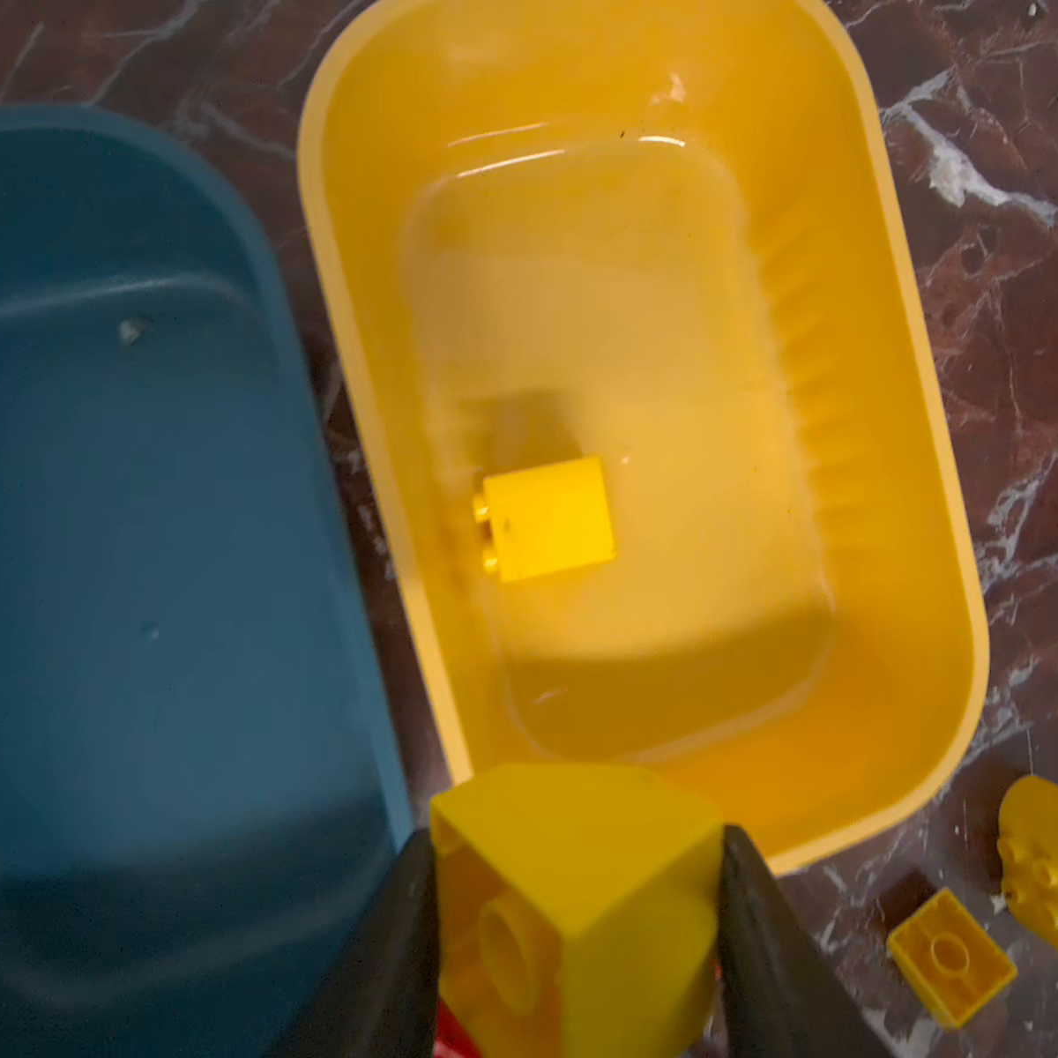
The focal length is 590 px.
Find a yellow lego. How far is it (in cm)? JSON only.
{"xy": [578, 878], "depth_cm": 7.1}
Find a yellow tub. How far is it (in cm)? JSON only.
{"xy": [927, 457], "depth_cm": 18.0}
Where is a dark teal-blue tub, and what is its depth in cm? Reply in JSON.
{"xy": [11, 550], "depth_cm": 19.4}
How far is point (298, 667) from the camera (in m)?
0.207
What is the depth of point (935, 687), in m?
0.189
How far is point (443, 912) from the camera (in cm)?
8.2
